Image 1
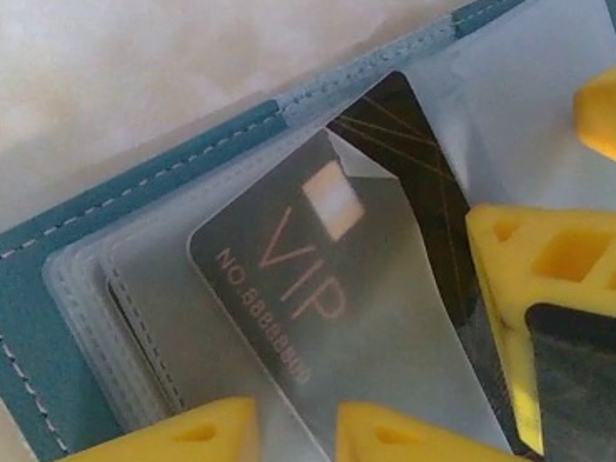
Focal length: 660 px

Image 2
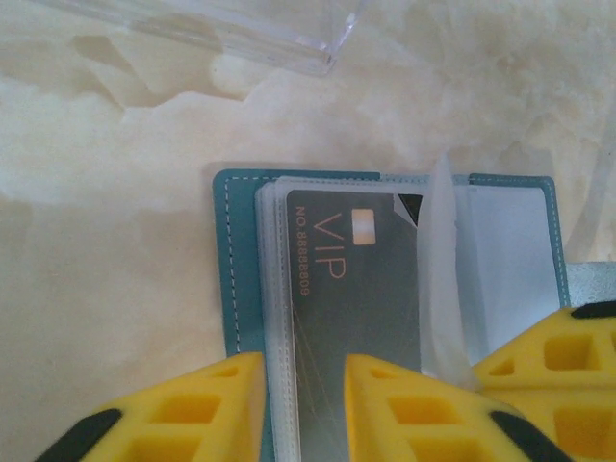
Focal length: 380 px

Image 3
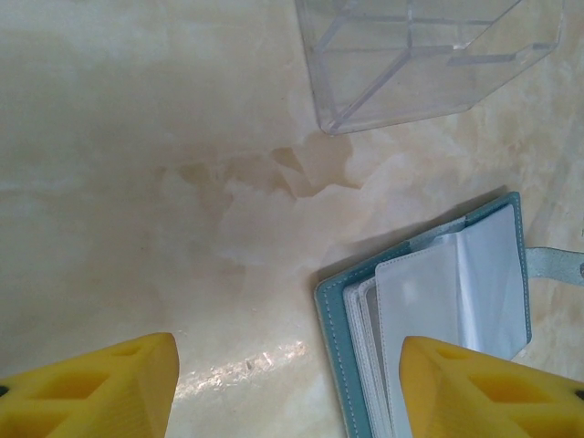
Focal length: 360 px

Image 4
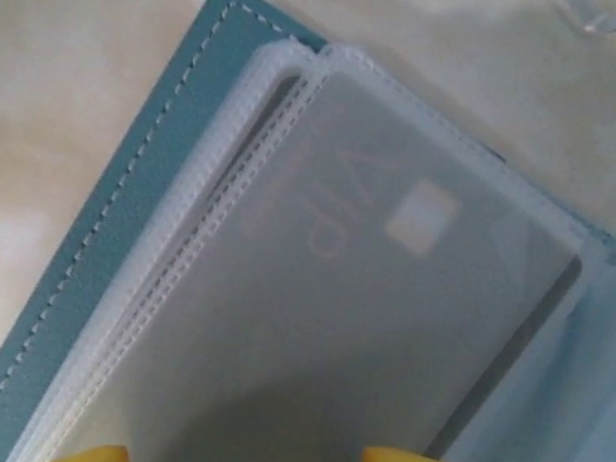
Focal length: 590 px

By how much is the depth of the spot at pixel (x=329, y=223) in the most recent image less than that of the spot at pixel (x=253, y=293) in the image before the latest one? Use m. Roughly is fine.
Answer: 0.04 m
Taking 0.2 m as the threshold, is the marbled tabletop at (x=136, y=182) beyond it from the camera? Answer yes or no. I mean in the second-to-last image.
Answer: no
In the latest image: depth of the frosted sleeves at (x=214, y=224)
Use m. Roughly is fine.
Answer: 0.09 m
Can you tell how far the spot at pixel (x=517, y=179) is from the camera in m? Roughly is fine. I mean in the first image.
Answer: 0.14 m
